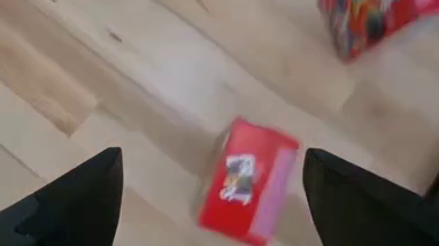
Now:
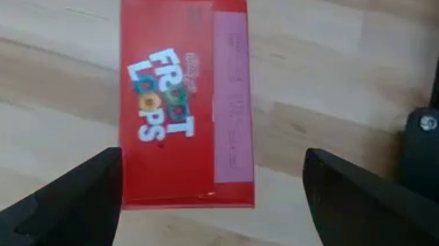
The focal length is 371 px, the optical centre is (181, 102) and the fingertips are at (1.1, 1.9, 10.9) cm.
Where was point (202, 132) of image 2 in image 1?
[252, 204]
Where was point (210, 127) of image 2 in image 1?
[257, 203]
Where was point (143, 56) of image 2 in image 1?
[236, 154]
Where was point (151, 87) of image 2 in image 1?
[234, 172]
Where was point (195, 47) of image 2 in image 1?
[264, 160]
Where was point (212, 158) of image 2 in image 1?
[254, 218]
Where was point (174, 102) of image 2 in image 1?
[243, 184]
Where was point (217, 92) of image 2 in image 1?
[268, 185]
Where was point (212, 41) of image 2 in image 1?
[273, 160]
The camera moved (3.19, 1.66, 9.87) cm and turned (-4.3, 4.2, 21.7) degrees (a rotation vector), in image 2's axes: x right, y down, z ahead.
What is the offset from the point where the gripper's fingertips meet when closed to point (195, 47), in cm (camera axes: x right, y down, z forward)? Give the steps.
Same point in image 1: (264, 160)
Lens distortion: small
Without the rotation = (264, 160) rotated by (4.3, -4.2, -21.7) degrees = (246, 103)
Parallax in y = 103 - 47 = 56 px
Pixels from centre = 103 - 102 = 1 px
Depth = (focal length * move down - pixels from centre * move ahead) / parallax = (371 * 1.66 - 1 * 9.87) / 56 = (615.86 - 9.87) / 56 = 605.99 / 56 = 10.8 cm
Right of the camera = (x - centre x) * depth / focal length = (195 - 181) * 10.8 / 371 = 0.4 cm
Down from the camera = (y - centre y) * depth / focal length = (47 - 102) * 10.8 / 371 = -1.6 cm
Offset = (right, down, depth) - fingertips = (0.4, -1.6, 10.8) - (1.1, 1.9, 10.9) = (-0.7, -3.5, -0.1) cm
Between the fingers? no
